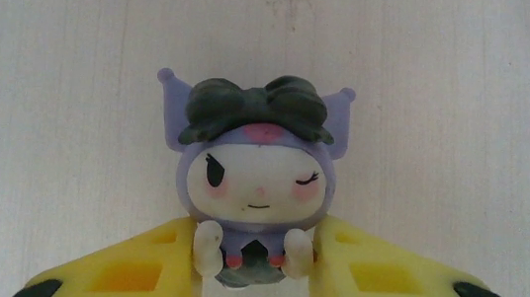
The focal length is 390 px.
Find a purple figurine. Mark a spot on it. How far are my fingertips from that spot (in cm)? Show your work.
Where the fingertips would meet: at (257, 240), depth ≈ 9.4 cm
Purple figurine: at (257, 146), depth ≈ 7.6 cm
Forward = object depth - fingertip depth = 7.6 - 9.4 = -1.8 cm
Right of the fingertips ≈ 0.0 cm
Down from the fingertips ≈ -2.5 cm
Total distance = sqrt(forward^2 + right^2 + down^2) = sqrt((-1.8)^2 + 0.0^2 + (-2.5)^2) = 3.1 cm
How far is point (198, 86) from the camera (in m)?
0.08
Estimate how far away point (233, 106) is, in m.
0.08
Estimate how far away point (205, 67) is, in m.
0.12
